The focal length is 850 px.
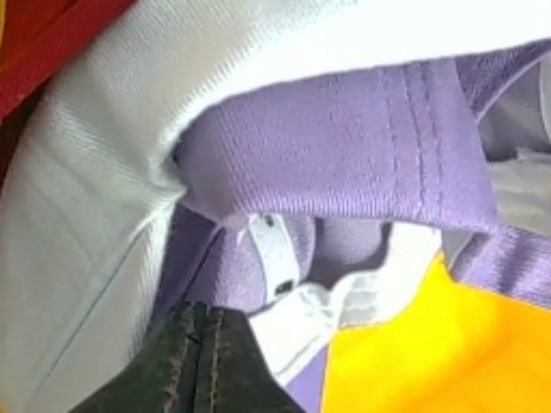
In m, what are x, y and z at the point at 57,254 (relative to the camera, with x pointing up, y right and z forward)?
(-0.008, -0.038, 0.145)

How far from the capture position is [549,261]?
0.591 ft

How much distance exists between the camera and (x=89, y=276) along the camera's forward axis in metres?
0.141

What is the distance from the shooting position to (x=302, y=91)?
5.07 inches

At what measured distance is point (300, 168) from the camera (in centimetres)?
12.7

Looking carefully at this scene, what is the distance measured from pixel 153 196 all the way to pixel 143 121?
0.49 inches

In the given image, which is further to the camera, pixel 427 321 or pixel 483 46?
pixel 427 321

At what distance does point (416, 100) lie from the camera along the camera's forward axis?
0.451 feet

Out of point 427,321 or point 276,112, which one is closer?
point 276,112

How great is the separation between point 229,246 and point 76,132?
1.39 inches

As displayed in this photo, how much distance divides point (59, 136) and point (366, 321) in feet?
0.566

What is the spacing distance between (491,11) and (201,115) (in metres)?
0.046

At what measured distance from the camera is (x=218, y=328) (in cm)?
12.8

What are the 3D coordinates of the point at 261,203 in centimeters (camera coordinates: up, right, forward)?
(0.0, -0.2, 12.5)

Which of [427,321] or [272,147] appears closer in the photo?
[272,147]

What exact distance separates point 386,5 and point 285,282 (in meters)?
0.157

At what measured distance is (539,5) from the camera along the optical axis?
132 millimetres

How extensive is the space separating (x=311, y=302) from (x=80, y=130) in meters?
0.152

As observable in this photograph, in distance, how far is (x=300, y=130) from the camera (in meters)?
0.128

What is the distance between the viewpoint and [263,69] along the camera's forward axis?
120mm

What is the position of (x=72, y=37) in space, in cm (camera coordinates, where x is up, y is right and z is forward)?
(2.5, -3.0, 12.3)
